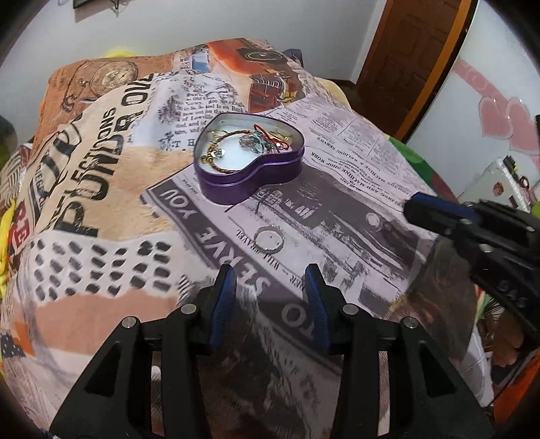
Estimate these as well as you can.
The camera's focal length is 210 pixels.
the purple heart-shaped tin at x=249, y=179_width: 9.8 cm
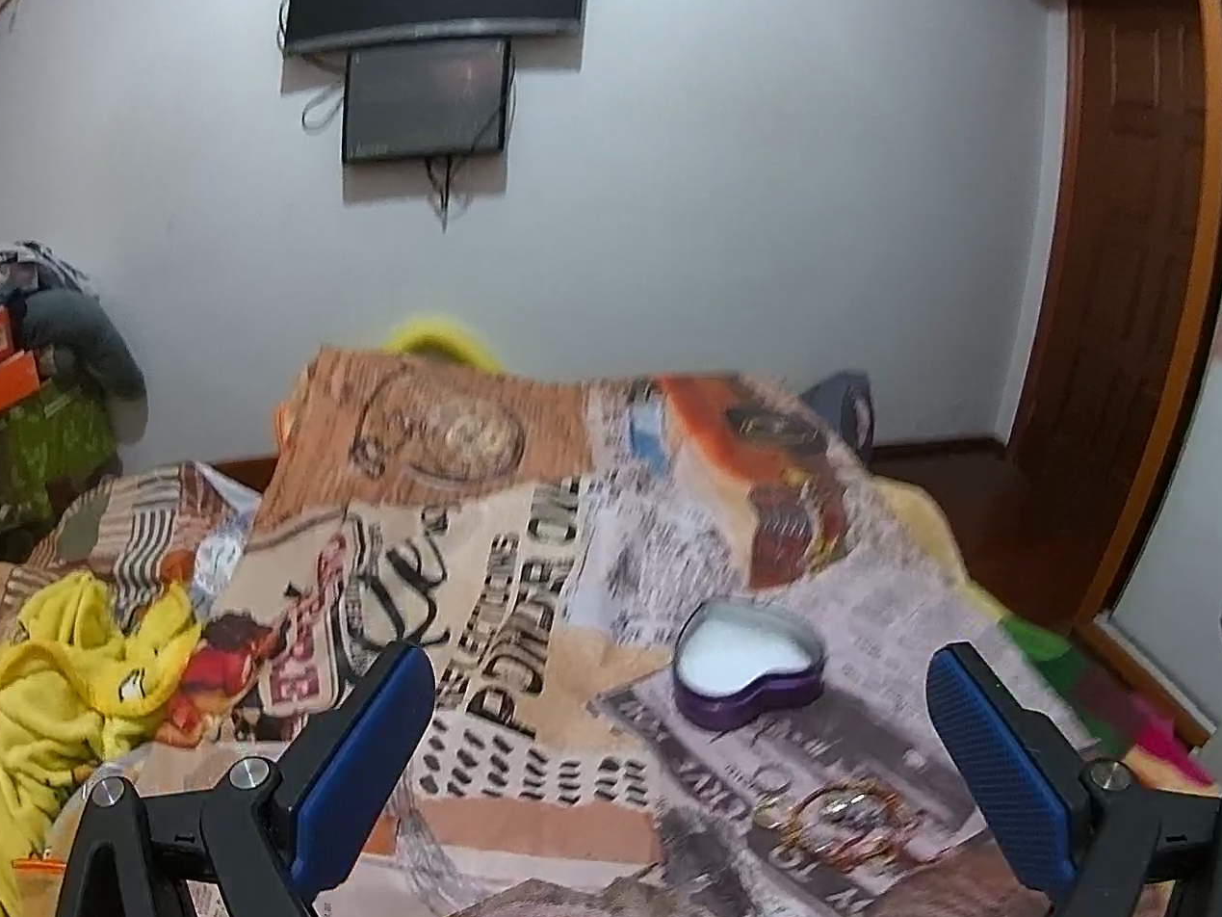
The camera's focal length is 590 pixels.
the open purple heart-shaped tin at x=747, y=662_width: 9.9 cm
